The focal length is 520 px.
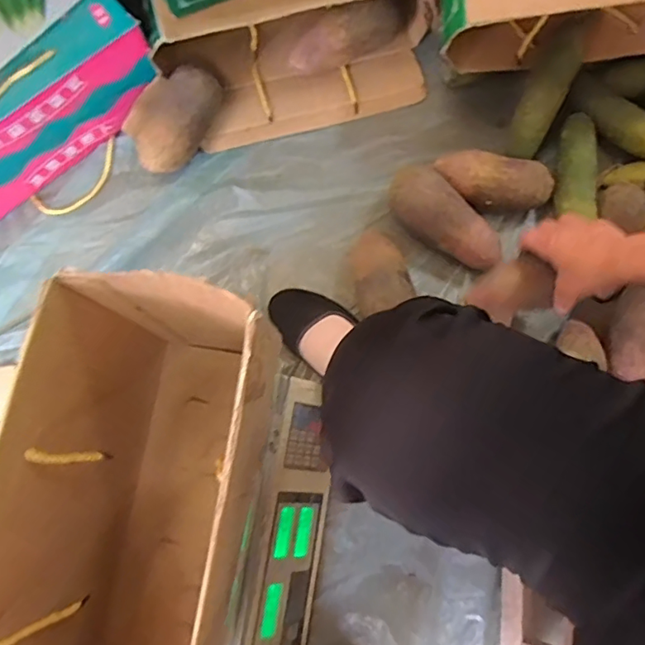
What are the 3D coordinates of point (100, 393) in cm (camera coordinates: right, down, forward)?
(-19.1, 6.1, 44.3)

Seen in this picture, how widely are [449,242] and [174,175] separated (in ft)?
1.308

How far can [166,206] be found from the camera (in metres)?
0.728

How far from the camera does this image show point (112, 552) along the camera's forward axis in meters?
0.521

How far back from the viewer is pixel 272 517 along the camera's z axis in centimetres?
58.9

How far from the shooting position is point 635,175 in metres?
0.698

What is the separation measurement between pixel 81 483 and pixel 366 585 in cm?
38.0

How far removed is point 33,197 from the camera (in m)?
0.743

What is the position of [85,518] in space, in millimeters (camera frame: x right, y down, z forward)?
(-222, 184, 484)

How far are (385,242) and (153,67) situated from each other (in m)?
0.393

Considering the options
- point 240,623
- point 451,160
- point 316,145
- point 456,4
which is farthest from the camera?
point 316,145

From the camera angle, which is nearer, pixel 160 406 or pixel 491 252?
pixel 160 406

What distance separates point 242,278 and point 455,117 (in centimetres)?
39.2

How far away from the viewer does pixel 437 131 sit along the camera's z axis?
0.762 meters

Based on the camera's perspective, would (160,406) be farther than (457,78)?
No

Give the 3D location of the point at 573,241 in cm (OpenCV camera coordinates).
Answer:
(25.6, -8.2, 52.7)

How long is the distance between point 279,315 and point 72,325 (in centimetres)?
33.6

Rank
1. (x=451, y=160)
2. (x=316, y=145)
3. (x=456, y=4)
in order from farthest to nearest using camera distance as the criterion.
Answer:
(x=316, y=145) → (x=451, y=160) → (x=456, y=4)

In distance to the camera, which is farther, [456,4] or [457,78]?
[457,78]

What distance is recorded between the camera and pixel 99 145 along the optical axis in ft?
2.443

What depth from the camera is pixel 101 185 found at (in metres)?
0.735

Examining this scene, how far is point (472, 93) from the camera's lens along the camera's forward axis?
0.763 metres

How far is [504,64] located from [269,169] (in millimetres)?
351
